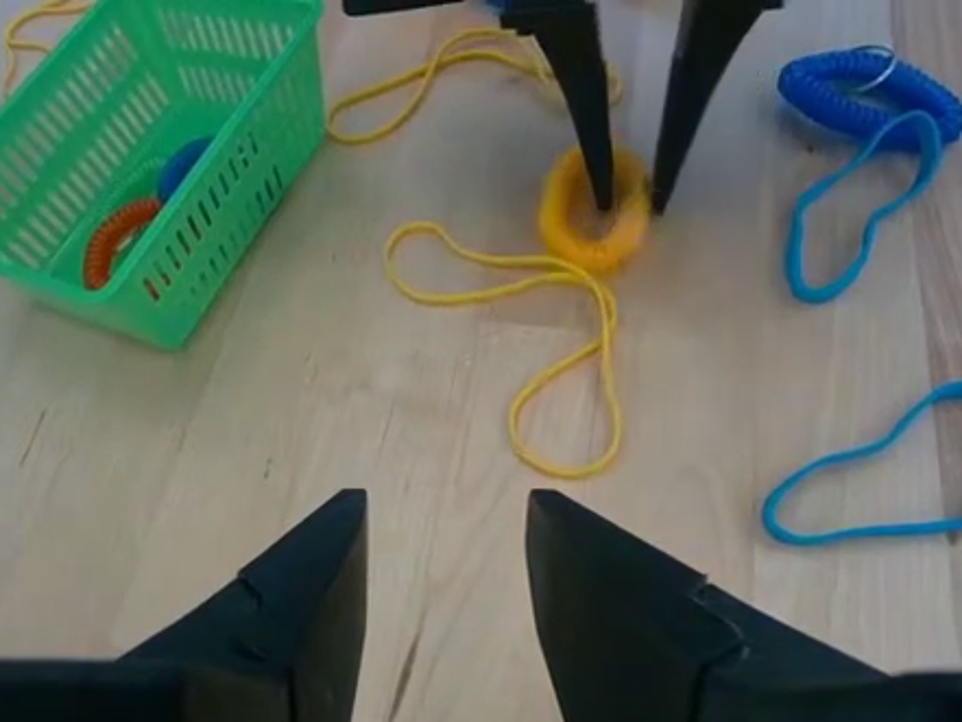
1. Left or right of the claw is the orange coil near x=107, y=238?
Looks like left.
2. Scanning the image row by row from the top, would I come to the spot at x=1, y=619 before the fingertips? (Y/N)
N.
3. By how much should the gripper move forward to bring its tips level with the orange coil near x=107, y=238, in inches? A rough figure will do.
Still 8 inches.
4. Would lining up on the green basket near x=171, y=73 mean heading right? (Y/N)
N
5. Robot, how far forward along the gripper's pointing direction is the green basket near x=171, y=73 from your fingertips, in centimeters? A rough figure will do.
It's 27 centimeters.
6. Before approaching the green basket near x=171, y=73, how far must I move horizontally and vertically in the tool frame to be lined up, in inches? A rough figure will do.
It's 4 inches left and 3 inches up.
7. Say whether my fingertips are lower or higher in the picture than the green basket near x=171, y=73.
In the picture, the fingertips appear lower than the green basket near x=171, y=73.
